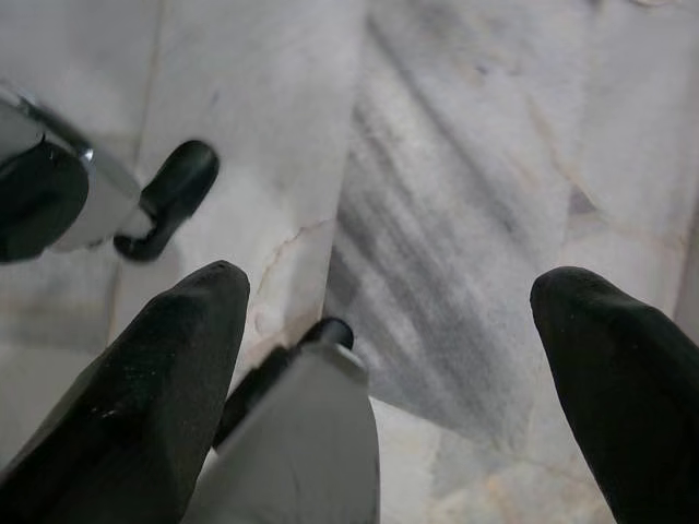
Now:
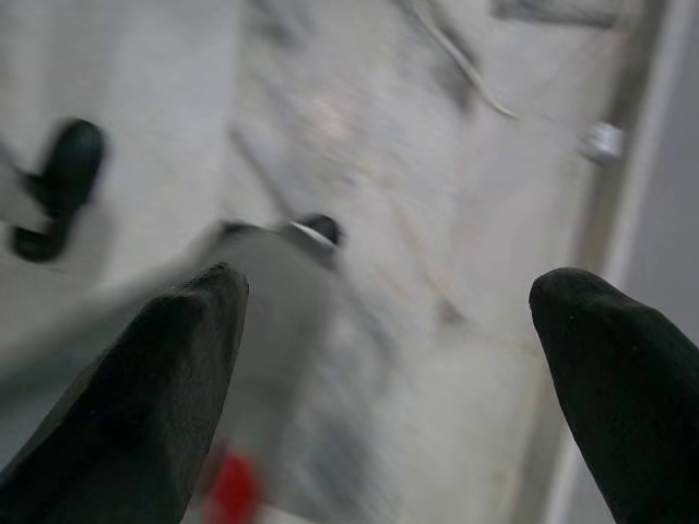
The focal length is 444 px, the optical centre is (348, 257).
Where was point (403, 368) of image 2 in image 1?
[536, 260]
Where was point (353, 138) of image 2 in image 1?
[485, 27]
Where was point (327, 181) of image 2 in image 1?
[459, 69]
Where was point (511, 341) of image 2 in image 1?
[648, 234]
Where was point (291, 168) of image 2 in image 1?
[425, 57]
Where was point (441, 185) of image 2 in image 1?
[573, 73]
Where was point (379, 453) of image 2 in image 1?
[511, 351]
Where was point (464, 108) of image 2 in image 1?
out of view
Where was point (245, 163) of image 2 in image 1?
[381, 52]
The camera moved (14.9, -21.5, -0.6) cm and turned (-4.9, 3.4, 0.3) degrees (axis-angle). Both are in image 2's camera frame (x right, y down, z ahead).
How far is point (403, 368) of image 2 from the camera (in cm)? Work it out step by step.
Same point in image 1: (536, 260)
Lens distortion: small
Without the rotation = (536, 260) rotated by (4.9, -3.4, -0.3) degrees = (506, 221)
Parallax in y = 221 - 368 = -147 px
Pixels from centre = 221 - 257 = -36 px
Depth = (focal length × move down - pixels from centre × move ahead) / parallax = (444 × (-21.5) - (-36) × (-0.6)) / (-147) = (-9546 - 21.6) / (-147) = -9567.6 / (-147) = 65.1 cm
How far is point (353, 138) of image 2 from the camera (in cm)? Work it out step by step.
Same point in image 1: (485, 27)
Lens distortion: small
Without the rotation = (485, 27) rotated by (4.9, -3.4, -0.3) degrees = (461, -20)
Parallax in y = -20 - 138 = -158 px
Pixels from centre = -20 - 257 = -277 px
Depth = (focal length × move down - pixels from centre × move ahead) / parallax = (444 × (-21.5) - (-277) × (-0.6)) / (-158) = (-9546 - 166.2) / (-158) = -9712.2 / (-158) = 61.5 cm
